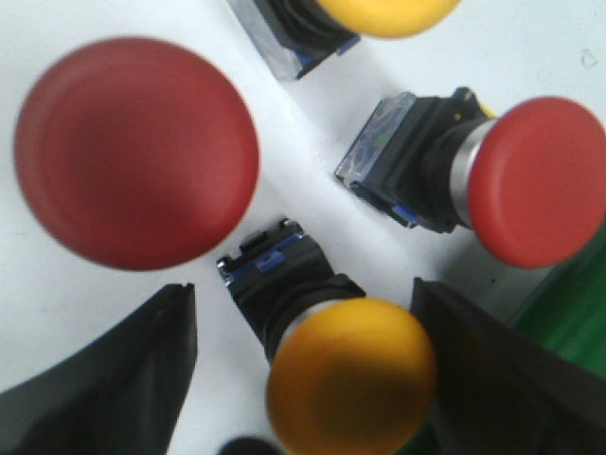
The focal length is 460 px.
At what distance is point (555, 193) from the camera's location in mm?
103

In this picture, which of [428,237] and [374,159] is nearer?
[374,159]

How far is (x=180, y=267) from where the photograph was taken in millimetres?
156

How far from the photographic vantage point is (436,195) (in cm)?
12.2

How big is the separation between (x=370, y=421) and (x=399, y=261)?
0.092m

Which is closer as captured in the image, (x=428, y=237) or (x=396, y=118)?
(x=396, y=118)

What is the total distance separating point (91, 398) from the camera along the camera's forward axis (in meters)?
0.067

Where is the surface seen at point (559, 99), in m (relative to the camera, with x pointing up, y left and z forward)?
(0.023, -0.055, 0.101)

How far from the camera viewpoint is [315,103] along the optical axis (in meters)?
0.161

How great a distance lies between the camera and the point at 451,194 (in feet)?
0.367

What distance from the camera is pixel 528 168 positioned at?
100 millimetres

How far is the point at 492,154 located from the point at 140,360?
0.261ft

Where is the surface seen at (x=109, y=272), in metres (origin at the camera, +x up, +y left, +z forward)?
(-0.021, 0.062, 0.149)

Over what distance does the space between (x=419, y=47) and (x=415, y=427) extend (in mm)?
127

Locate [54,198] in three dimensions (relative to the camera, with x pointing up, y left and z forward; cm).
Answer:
(0.1, 3.8, 7.2)

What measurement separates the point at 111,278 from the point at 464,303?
107 millimetres

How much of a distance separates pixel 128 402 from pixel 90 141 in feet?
0.139

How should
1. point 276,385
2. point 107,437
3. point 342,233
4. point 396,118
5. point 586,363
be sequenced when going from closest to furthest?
1. point 107,437
2. point 276,385
3. point 586,363
4. point 396,118
5. point 342,233

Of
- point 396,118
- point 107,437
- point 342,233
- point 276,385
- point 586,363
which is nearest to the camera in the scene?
point 107,437

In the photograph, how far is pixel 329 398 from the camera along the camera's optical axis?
0.094 metres

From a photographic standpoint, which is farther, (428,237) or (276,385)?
(428,237)

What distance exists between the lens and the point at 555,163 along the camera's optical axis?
0.334ft

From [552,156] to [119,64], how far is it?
8.8cm
